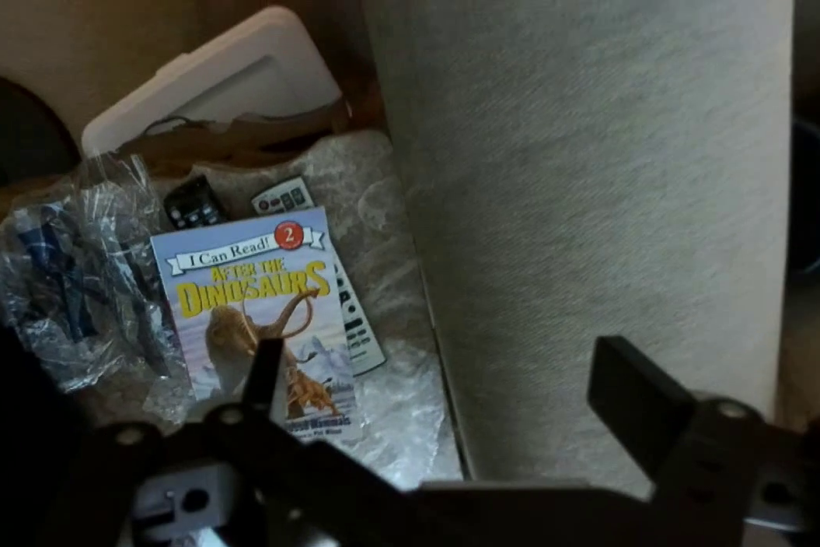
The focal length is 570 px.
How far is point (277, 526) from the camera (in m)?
0.096
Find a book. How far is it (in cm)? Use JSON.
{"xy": [258, 311], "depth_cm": 52.0}
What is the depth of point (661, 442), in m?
0.128
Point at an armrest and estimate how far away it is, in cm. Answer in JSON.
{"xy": [580, 194], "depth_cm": 35.5}
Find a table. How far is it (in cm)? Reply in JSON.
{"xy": [396, 303], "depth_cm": 54.5}
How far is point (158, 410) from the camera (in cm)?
58.5
